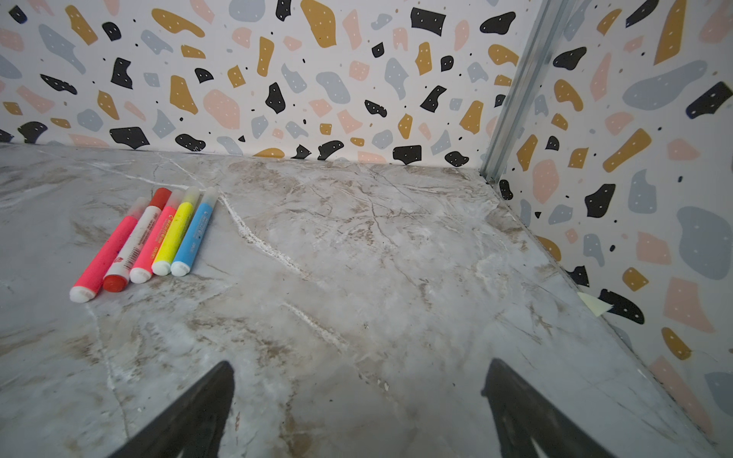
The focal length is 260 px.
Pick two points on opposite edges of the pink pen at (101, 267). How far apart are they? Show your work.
Actual size ≈ 11.5 cm
Endpoints: (76, 302), (146, 206)
Size in pixels = √((146 - 76)² + (302 - 206)²) = 119 px
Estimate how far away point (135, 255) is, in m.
0.240
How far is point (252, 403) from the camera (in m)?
0.170
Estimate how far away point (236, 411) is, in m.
0.166
